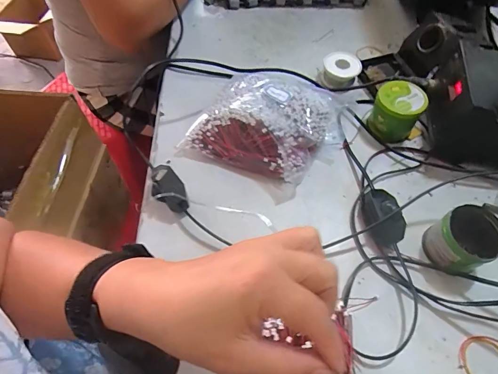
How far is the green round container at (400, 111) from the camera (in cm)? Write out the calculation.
Edges: (412, 83), (377, 136)
Real size: about 8.1 cm
Size in pixels = sqrt((412 - 377)^2 + (136 - 83)^2) = 64 px
Focal length: about 340 px
Distance from the camera = focal length * real size / size in pixels = 340 * 8.1 / 64 = 43.0 cm
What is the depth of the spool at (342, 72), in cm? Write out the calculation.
Edges: (323, 69), (362, 69)
Real size: about 5.6 cm
Size in pixels = 362 - 323 = 39 px
Distance from the camera = focal length * real size / size in pixels = 340 * 5.6 / 39 = 48.8 cm
